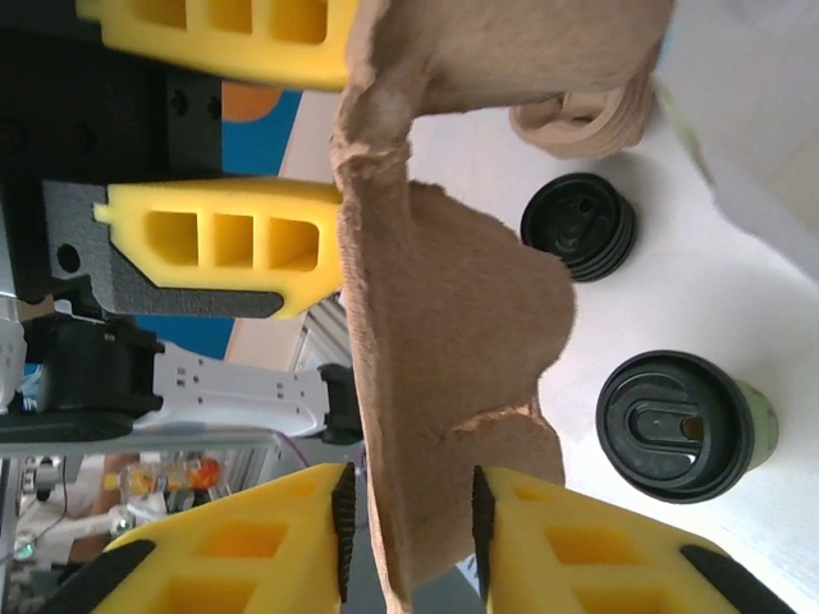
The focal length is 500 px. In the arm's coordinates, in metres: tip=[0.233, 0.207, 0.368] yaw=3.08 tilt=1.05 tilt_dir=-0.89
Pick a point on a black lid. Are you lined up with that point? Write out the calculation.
Black lid: at (675, 427)
Spot straight below the gripper: (414, 486)
Error right in the picture ≈ -0.052 m (measured parallel to the ground, though from here the point appears right of the landing spot)
Error up in the picture ≈ 0.010 m
Picture right, in the arm's axes = (cos(yaw), sin(yaw)) = (cos(3.08), sin(3.08)) = (-0.998, 0.062)
Picture up, in the arm's axes = (-sin(yaw), cos(yaw)) = (-0.062, -0.998)
Move = error right × picture right + error up × picture up = -0.052 × (-0.998, 0.062) + 0.010 × (-0.062, -0.998) = (0.051, -0.013) m
Target = tip + move = (0.233, 0.207) + (0.051, -0.013) = (0.284, 0.194) m
Distance to move = √(0.051² + (-0.013)²) = 0.053 m
Lined up (within 0.02 m)? 0.053 ≥ 0.02, so no
